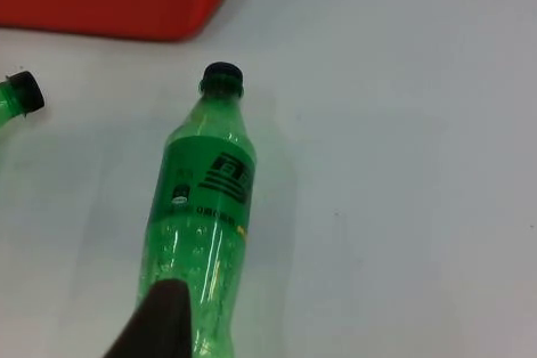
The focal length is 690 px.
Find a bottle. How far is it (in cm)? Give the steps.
Pixel: (201, 210)
Opposite edges: (148, 219), (247, 230)
Apparent size = √((247 - 148)² + (230 - 219)²) = 100 px
Real size ≈ 5.8 cm
Distance = focal length · real size / apparent size = 690 · 5.8 / 100 = 40.0 cm
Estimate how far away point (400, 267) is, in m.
0.435
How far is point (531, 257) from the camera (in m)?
0.438
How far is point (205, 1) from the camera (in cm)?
58.4
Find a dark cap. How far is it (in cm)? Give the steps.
Pixel: (23, 82)
Opposite edges: (18, 73), (35, 109)
Apparent size = √((35 - 18)² + (109 - 73)²) = 40 px
Real size ≈ 2.8 cm
Distance = focal length · real size / apparent size = 690 · 2.8 / 40 = 48.3 cm
